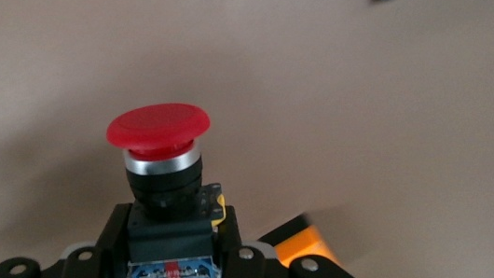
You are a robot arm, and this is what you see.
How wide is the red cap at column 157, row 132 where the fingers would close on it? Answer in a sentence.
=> The physical width of the red cap at column 157, row 132 comes out to 36 mm.
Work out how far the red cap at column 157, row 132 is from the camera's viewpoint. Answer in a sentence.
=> Relative to the camera, the red cap at column 157, row 132 sits at a depth of 128 mm.
